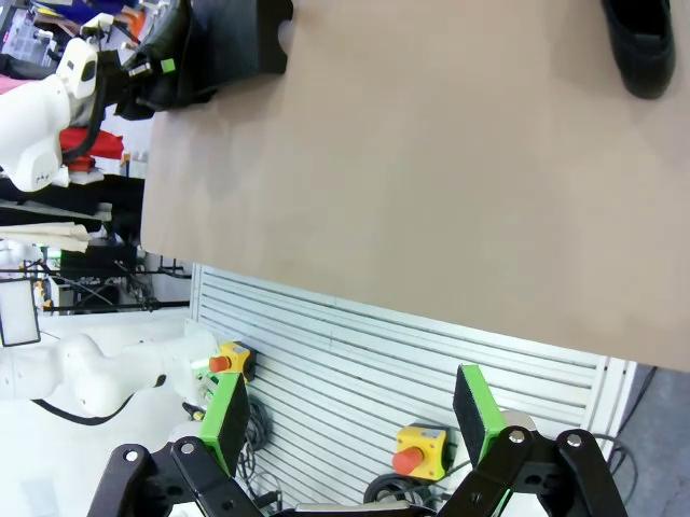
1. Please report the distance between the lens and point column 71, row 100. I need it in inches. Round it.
About 16in.
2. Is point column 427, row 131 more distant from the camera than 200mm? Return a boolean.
True
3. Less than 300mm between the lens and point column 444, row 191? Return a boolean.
False
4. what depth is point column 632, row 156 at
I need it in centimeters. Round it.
Roughly 32cm.
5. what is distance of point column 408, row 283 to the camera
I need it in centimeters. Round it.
It's 49cm away.
